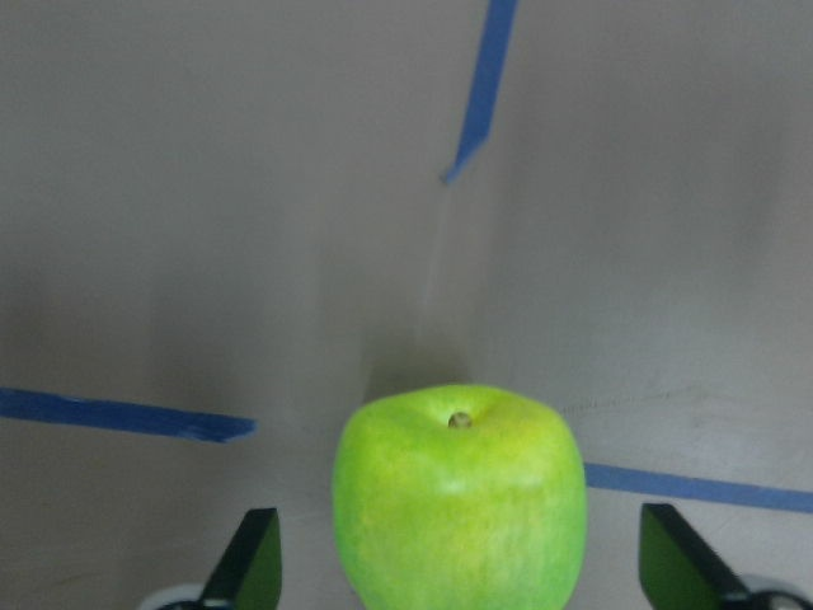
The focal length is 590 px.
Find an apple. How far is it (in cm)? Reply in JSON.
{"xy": [461, 494], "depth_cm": 16.0}
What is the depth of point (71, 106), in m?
0.182
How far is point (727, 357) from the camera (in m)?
0.247
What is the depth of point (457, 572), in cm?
15.9
